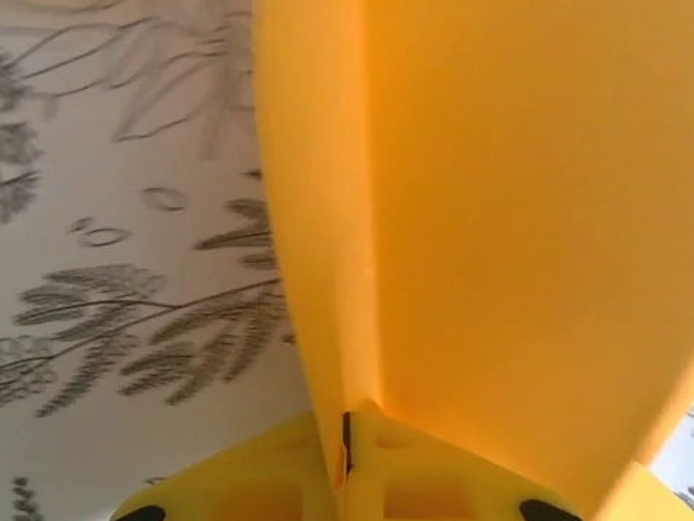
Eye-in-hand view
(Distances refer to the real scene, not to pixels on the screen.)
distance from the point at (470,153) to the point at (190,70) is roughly 0.045 metres
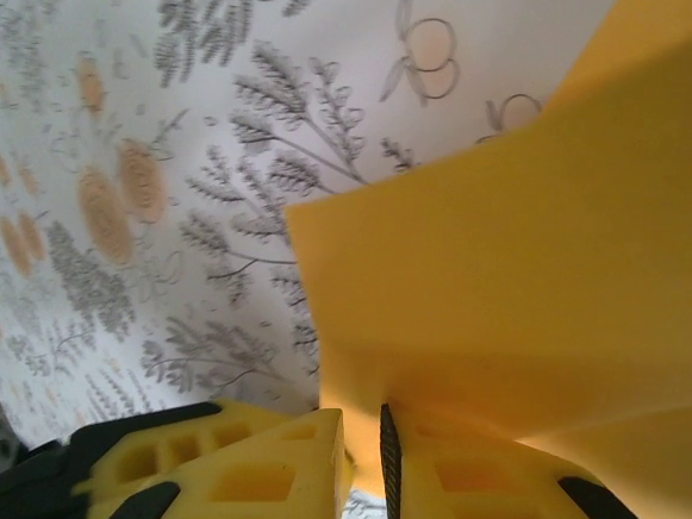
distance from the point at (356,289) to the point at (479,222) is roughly 0.033 metres
